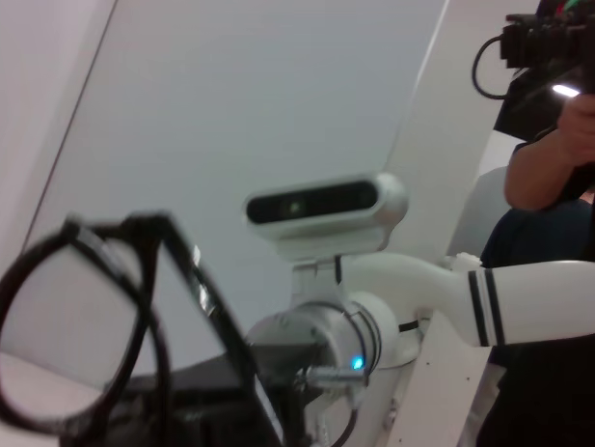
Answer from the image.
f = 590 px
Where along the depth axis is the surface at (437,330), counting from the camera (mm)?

1765mm

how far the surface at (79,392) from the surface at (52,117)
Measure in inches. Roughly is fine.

13in

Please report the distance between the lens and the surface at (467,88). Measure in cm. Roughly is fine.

173cm

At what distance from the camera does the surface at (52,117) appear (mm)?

688mm

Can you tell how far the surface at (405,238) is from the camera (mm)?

1725mm

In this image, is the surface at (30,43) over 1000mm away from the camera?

No

